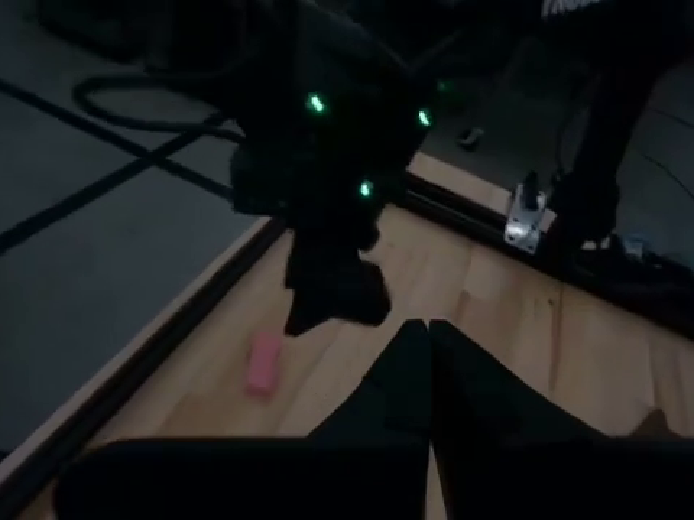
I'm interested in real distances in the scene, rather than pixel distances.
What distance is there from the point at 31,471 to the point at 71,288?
1284 millimetres

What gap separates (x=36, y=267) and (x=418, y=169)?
1314 mm

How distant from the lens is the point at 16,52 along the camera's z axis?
8.039 ft

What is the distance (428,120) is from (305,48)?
95mm

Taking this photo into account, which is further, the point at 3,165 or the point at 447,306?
the point at 3,165

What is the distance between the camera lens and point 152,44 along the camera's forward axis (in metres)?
2.518

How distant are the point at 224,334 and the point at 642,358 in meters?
0.549

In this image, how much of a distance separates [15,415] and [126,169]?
3.514ft

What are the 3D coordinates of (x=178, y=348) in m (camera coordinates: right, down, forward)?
(-0.167, 0.089, 0.484)

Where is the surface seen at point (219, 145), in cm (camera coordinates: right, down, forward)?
(-59.5, -54.0, 226.5)

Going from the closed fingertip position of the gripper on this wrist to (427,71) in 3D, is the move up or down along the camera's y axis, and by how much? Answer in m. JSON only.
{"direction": "up", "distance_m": 0.127}

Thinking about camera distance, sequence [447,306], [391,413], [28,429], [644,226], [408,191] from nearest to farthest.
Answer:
[391,413], [447,306], [408,191], [28,429], [644,226]

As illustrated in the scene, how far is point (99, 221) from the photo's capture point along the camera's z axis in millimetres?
1729

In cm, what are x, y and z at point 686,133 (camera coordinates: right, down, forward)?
(290.4, -108.6, 374.9)

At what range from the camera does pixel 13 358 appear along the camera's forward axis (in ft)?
4.302

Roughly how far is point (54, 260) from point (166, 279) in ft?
1.128

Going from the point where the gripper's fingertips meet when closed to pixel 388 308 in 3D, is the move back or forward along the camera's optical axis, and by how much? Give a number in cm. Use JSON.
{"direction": "forward", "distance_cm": 20.2}

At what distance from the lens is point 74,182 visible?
1876 mm

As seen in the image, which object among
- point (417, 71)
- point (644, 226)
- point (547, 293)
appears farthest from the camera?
point (644, 226)

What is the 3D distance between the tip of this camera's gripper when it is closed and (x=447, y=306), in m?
0.509

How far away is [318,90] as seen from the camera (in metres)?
0.247

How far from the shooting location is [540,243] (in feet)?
2.318

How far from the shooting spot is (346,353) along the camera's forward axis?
1.711ft

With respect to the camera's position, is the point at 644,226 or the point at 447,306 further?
the point at 644,226

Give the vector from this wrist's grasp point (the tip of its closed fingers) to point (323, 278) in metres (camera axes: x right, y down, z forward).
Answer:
(-0.034, -0.009, 0.182)

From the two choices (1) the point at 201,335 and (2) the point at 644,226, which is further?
(2) the point at 644,226

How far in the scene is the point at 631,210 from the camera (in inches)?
105.33
